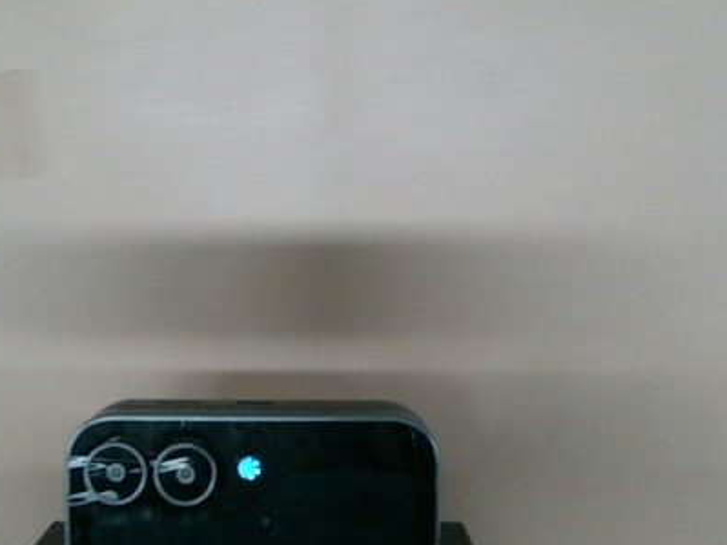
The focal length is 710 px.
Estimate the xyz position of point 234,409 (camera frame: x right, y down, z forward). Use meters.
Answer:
(-0.024, 0.025, 0.129)

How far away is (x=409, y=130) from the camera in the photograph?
0.20m

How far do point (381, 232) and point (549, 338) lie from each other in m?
0.06

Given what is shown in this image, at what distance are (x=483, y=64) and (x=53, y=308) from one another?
139mm

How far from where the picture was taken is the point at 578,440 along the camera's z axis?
211 millimetres

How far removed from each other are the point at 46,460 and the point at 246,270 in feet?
0.28

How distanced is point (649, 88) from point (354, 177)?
0.08 m

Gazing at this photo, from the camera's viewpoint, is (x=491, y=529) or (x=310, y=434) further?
(x=491, y=529)

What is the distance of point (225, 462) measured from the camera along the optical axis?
12.4 centimetres

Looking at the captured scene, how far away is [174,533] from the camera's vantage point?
0.12 meters

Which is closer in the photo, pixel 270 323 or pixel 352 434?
pixel 352 434

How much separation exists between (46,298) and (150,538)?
10.1 cm

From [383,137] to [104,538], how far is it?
0.405 feet

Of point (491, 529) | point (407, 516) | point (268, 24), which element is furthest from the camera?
point (491, 529)

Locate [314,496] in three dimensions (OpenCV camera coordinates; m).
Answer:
(-0.009, 0.039, 0.123)

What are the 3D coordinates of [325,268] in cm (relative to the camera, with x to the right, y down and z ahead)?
(-1.1, -0.1, 20.0)

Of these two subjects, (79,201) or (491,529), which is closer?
(79,201)

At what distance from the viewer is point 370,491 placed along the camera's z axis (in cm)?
12.4

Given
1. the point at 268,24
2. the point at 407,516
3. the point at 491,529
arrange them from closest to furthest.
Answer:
the point at 407,516 < the point at 268,24 < the point at 491,529

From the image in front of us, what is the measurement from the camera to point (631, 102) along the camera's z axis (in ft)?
0.65

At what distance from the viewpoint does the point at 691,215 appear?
0.667ft

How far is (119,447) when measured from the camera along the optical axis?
12.3cm

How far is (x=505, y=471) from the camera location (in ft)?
0.69
